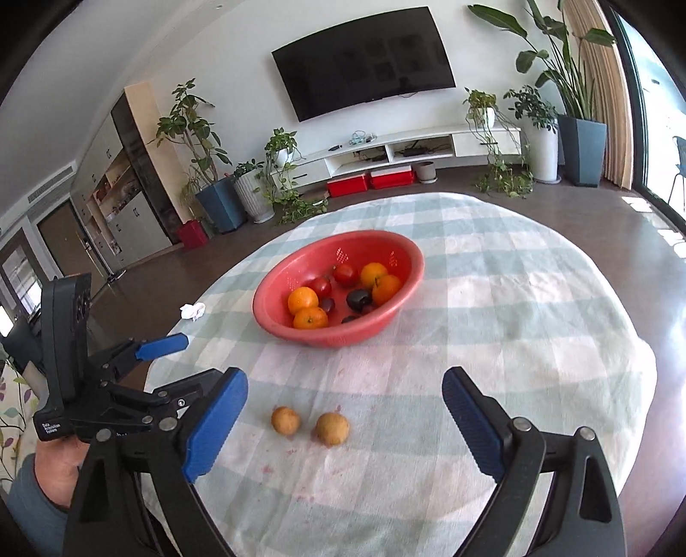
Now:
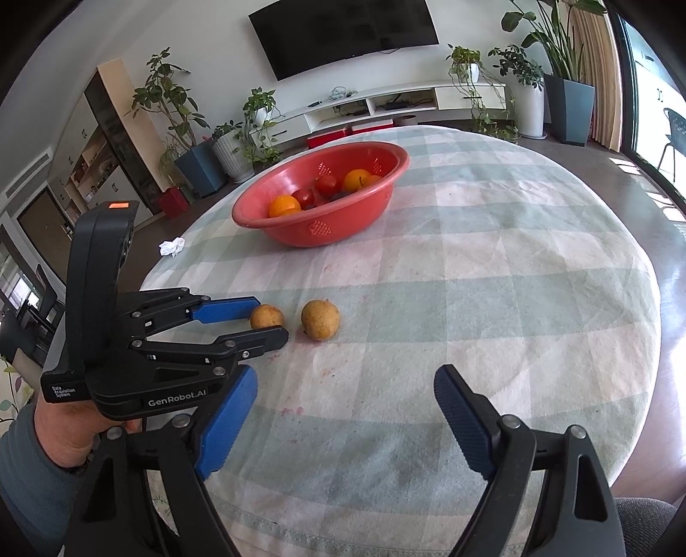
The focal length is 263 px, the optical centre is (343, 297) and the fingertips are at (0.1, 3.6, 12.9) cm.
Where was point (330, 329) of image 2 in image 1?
[340, 439]
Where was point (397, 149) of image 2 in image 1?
[412, 249]
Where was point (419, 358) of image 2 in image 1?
[412, 468]
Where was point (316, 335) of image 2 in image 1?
[328, 443]
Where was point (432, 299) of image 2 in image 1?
[431, 415]
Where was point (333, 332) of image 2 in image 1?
[343, 441]
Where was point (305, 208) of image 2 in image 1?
[323, 308]
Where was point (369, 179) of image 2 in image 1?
[384, 279]
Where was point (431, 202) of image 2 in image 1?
[442, 303]
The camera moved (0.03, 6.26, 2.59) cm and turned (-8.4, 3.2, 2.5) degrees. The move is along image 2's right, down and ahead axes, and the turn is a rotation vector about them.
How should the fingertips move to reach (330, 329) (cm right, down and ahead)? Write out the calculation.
Match in image 1: (340, 439)
Lens distortion: too large to triangulate
Estimated depth ≈ 17.5 cm
Right of the camera = (x - centre x) · depth / focal length = (330 - 343) · 17.5 / 263 = -0.9 cm
Down from the camera = (y - centre y) · depth / focal length = (329 - 297) · 17.5 / 263 = 2.1 cm
Offset = (right, down, depth) - fingertips = (-0.9, 2.1, 17.5) - (0.1, 3.6, 12.9) = (-1.0, -1.5, 4.6) cm
Between the fingers? no
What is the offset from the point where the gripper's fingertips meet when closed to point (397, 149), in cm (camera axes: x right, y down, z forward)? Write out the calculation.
Match in image 1: (412, 249)
Lens distortion: too large to triangulate
Estimated depth ≈ 24.4 cm
Right of the camera ≈ 5.7 cm
Down from the camera ≈ -15.7 cm
Offset = (right, down, depth) - fingertips = (5.7, -15.7, 24.4) - (0.1, 3.6, 12.9) = (5.6, -19.3, 11.5) cm
Between the fingers? no
